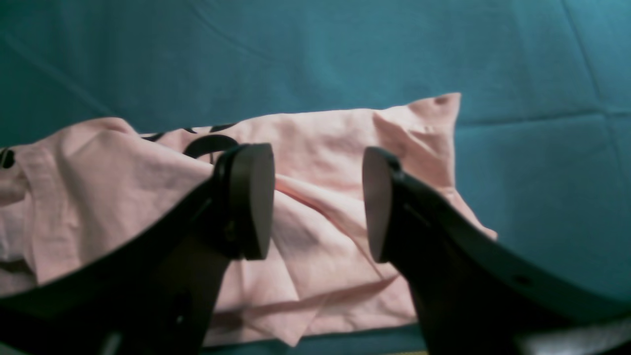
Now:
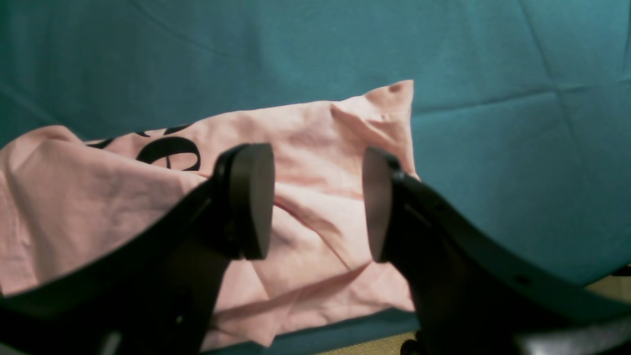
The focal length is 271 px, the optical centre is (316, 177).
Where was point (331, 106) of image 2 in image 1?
[373, 115]
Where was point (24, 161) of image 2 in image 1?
[81, 148]
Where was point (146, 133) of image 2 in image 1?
[193, 129]
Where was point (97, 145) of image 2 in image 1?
[150, 138]
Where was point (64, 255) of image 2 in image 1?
[113, 238]
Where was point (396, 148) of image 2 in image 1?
[437, 161]
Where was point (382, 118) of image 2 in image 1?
[426, 130]
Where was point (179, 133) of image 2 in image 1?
[224, 131]
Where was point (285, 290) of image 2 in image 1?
[315, 292]
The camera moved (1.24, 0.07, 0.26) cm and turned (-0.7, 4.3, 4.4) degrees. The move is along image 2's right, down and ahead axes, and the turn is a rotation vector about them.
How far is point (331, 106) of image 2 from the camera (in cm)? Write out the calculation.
Same point in image 1: (373, 115)
Lens distortion: small
With the camera's turn undone = (373, 115) rotated by (0.7, -4.3, -4.4) degrees = (347, 109)
Disparity in x = 347 − 331 = 16 px
Pixels from centre = 347 − 316 = 31 px
Depth = (focal length × move right − pixels from centre × move ahead) ÷ disparity = (271 × 1.24 − 31 × 0.26) ÷ 16 = (336.04 − 8.06) ÷ 16 = 327.98 ÷ 16 = 20.5 cm
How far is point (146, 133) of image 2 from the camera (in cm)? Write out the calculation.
Same point in image 1: (193, 129)
Lens distortion: small
With the camera's turn undone = (193, 129) rotated by (0.7, -4.3, -4.4) degrees = (164, 134)
Disparity in x = 164 − 146 = 18 px
Pixels from centre = 164 − 316 = -152 px
Depth = (focal length × move right − pixels from centre × move ahead) ÷ disparity = (271 × 1.24 − (-152) × 0.26) ÷ 18 = (336.04 − (-39.52)) ÷ 18 = 375.56 ÷ 18 = 20.9 cm
